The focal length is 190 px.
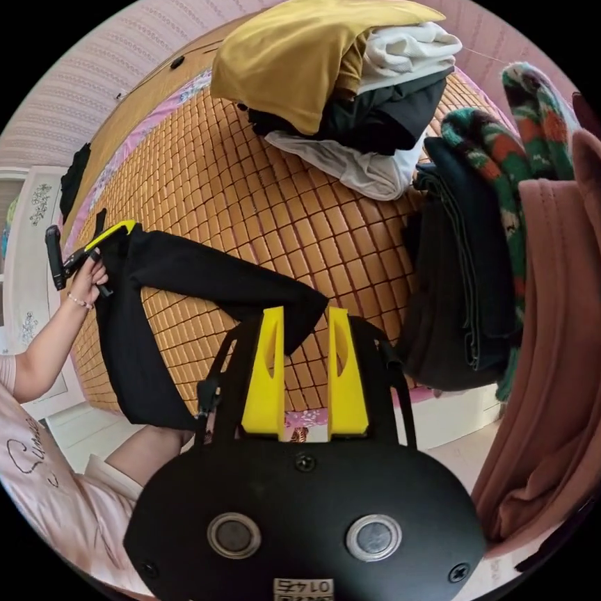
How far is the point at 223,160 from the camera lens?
0.258 meters

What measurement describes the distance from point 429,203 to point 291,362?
0.241m

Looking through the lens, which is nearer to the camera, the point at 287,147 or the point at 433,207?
the point at 433,207

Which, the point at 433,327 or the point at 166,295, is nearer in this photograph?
the point at 433,327

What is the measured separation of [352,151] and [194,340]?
35.7 cm

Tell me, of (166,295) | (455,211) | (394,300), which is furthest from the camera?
(166,295)

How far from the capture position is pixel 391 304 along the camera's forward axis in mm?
208

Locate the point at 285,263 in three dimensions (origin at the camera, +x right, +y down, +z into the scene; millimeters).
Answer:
(-19, -46, 240)

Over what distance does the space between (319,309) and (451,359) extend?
5.97 inches

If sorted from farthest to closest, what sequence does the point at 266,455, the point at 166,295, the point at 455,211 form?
the point at 166,295, the point at 455,211, the point at 266,455

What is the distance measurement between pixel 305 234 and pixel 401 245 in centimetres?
11.5

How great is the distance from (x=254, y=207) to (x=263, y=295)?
12.3 centimetres

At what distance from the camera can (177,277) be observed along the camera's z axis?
286mm

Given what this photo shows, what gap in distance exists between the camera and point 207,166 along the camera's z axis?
26.8 cm

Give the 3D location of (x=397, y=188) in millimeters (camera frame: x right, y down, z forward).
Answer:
(103, -122, 174)

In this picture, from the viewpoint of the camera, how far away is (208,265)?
267mm

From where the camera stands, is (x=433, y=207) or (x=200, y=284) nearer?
(x=433, y=207)

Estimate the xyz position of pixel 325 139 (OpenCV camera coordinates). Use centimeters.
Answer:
(2.9, -20.5, 19.8)

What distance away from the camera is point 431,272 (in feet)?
0.486

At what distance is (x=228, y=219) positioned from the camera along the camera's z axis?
0.258 meters

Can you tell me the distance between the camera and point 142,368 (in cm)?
34.7

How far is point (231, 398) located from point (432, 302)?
16.7 centimetres

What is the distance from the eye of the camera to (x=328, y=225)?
0.222 m
